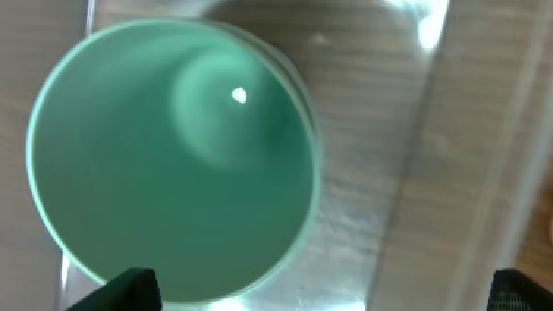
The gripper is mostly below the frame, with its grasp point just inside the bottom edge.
<question>Looking down from my wrist, is the green cup off to my left? Reply YES or NO.</question>
<answer>YES</answer>
